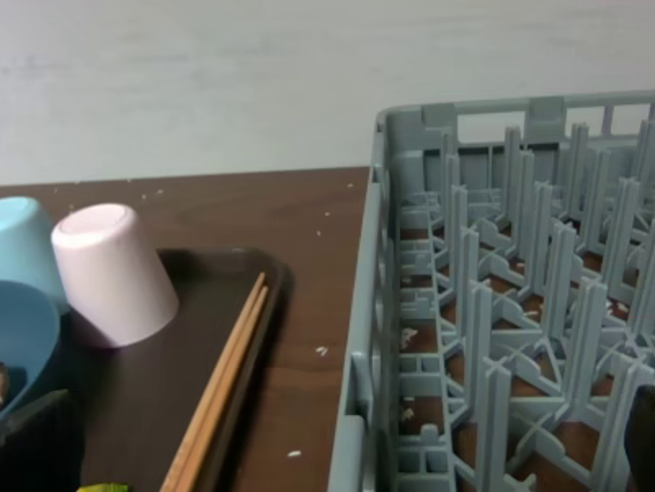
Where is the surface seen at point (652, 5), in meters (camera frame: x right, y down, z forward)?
(0.311, -0.230, 0.483)

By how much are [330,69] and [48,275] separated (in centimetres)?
33.5

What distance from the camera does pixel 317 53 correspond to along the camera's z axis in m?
0.552

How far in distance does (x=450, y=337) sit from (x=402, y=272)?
0.264ft

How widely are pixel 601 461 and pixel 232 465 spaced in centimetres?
18.4

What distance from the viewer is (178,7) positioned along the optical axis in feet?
1.799

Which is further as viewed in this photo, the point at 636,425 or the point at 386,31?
the point at 386,31

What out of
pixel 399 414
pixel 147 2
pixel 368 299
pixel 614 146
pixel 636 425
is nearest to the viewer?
pixel 636 425

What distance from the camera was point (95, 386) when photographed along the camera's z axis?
0.354 meters

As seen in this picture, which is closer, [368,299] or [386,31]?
[368,299]

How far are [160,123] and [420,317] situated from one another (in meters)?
0.405

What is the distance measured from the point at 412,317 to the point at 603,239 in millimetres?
182

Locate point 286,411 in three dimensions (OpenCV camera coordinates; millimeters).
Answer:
(-23, 97, 315)

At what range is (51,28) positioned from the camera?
578 mm

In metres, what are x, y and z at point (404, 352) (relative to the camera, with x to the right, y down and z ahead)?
(0.050, 0.068, 0.338)

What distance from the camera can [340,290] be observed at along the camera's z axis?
1.348 feet

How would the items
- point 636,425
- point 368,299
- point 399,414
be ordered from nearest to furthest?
point 636,425, point 368,299, point 399,414

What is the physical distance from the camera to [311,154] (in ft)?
2.001

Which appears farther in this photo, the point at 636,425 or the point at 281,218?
the point at 281,218

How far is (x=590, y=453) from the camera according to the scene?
0.834 ft

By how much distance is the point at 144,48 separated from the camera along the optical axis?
22.63 inches

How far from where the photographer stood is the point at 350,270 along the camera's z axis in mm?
431

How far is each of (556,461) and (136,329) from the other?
28.5 centimetres
